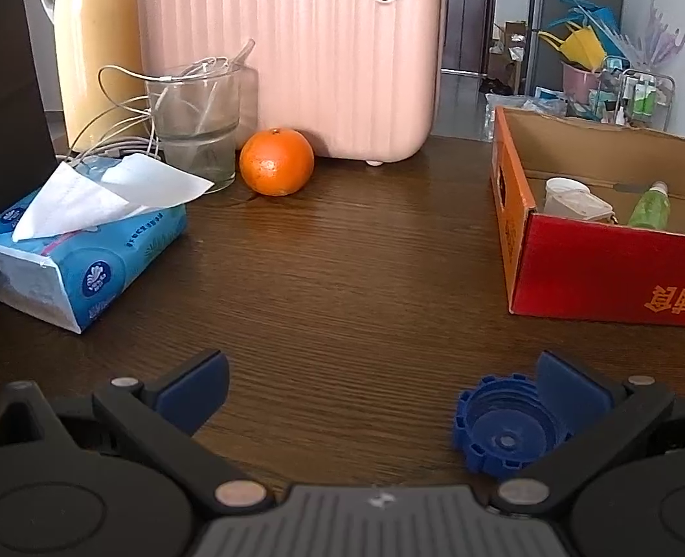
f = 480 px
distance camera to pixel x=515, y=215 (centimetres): 27.8
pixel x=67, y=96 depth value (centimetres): 48.5
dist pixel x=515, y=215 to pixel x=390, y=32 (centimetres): 20.8
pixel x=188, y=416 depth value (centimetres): 11.5
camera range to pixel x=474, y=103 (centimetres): 344.1
